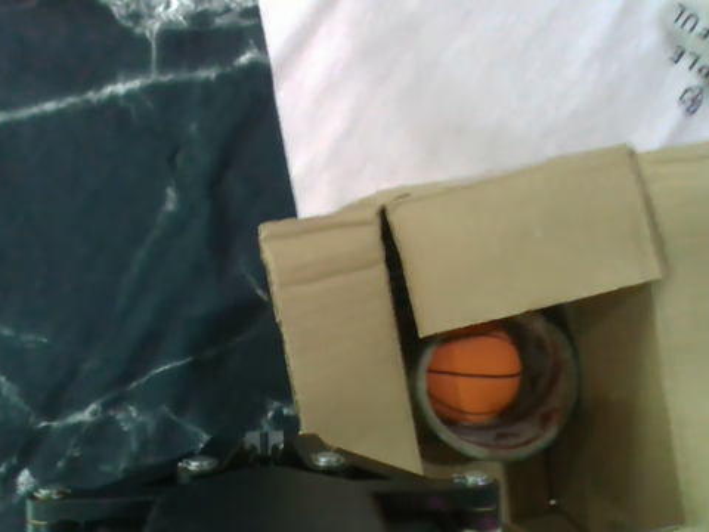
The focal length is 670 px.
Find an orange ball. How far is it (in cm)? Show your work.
Pixel: (473, 376)
Opposite edges: (427, 374), (520, 374)
Size in the image = 520 − 427 = 93 px
Actual size ≈ 5.1 cm
Depth = focal length × actual size / size in the image = 670 × 5.1 / 93 = 36.7 cm
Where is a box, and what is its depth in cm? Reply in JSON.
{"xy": [569, 249], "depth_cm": 28.1}
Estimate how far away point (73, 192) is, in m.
0.406
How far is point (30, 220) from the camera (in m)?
0.405
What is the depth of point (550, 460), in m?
0.414
